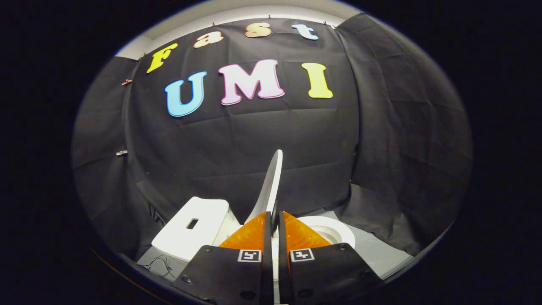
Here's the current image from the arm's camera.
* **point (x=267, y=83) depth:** 69.3 cm
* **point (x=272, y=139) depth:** 77.6 cm
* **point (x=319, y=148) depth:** 83.9 cm
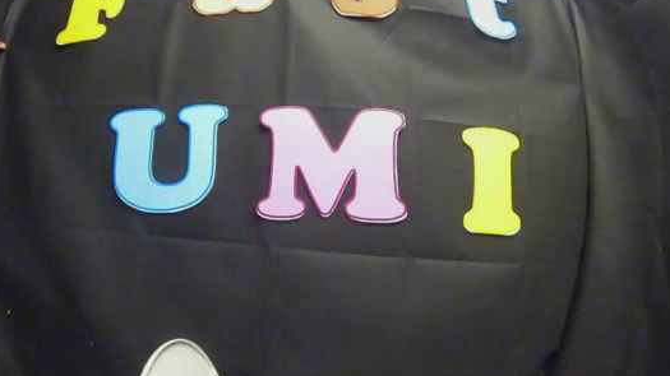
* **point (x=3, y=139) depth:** 94.7 cm
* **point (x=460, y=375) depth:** 96.0 cm
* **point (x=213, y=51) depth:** 106.6 cm
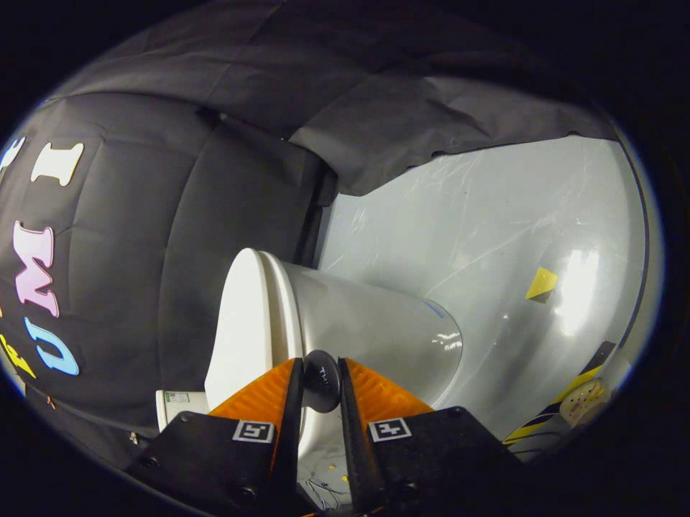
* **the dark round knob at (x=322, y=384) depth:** 12.2 cm
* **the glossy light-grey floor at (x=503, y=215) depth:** 36.5 cm
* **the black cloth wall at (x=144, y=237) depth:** 50.2 cm
